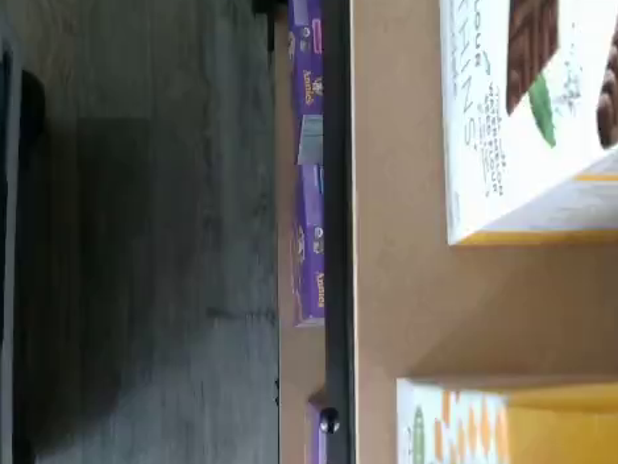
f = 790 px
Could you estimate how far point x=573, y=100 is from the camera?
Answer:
147 mm
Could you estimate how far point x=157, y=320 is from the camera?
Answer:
956 mm
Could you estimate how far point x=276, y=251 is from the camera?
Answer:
982 mm
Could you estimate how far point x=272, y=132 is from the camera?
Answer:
1007 mm
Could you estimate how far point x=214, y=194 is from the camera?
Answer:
988 mm
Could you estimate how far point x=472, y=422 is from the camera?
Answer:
141 mm
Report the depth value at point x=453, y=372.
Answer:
242 mm
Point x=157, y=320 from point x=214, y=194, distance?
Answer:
168 mm
